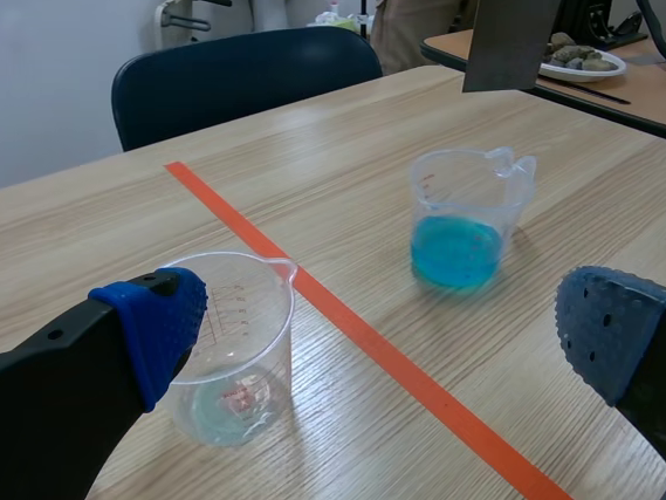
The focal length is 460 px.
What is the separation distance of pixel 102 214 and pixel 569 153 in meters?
0.539

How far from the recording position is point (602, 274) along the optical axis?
0.314 feet

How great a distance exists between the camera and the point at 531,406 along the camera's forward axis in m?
0.288

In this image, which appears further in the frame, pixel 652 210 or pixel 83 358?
pixel 652 210

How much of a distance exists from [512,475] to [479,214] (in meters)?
0.168

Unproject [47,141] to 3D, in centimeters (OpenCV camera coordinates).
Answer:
(-89.8, -34.2, 147.3)

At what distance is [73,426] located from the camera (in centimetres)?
7.2

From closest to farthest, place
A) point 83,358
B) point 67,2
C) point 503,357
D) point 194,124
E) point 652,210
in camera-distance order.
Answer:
point 83,358 → point 503,357 → point 652,210 → point 194,124 → point 67,2

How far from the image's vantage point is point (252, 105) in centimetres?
68.1

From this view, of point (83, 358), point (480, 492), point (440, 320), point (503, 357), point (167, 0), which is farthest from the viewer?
point (167, 0)

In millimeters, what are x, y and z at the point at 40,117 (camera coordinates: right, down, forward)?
(-895, -404, 1435)

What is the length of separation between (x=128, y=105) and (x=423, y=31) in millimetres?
912

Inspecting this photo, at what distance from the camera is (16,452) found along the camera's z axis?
2.43 inches

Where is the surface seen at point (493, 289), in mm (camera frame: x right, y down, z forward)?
(132, 33, 374)

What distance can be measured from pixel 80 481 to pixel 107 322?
0.085ft

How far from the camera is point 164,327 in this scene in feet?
0.314

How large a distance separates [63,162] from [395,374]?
157.5 centimetres

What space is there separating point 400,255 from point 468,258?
0.074m

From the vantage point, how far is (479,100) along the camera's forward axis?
0.699m

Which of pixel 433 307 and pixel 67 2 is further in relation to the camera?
pixel 67 2

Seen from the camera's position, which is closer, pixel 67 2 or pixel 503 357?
pixel 503 357

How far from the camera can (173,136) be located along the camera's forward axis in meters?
0.626

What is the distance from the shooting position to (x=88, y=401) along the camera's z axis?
2.95 inches
